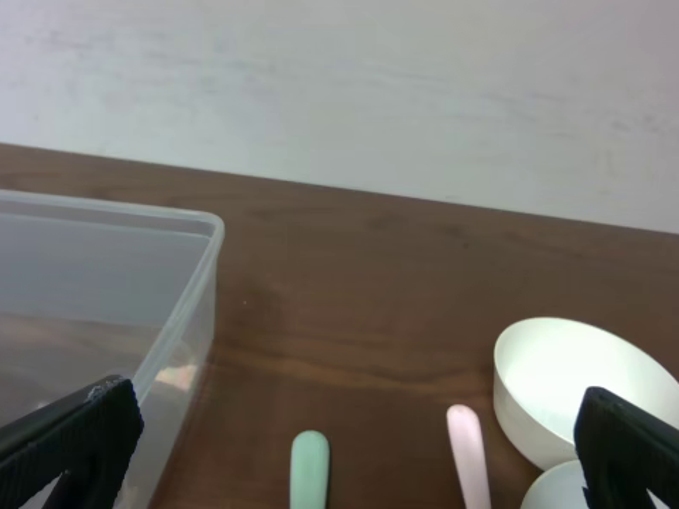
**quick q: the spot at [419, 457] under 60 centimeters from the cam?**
Yes

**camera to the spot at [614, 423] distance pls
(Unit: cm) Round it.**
Roughly 8 centimeters

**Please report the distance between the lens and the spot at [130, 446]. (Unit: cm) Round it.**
Roughly 10 centimeters

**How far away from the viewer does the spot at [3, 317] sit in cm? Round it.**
Roughly 35 centimeters

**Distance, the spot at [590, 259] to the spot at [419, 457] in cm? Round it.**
Roughly 36 centimeters

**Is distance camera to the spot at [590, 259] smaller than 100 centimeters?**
Yes

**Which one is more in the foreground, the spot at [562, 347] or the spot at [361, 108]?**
The spot at [562, 347]

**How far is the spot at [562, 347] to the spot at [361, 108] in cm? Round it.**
Roughly 35 centimeters

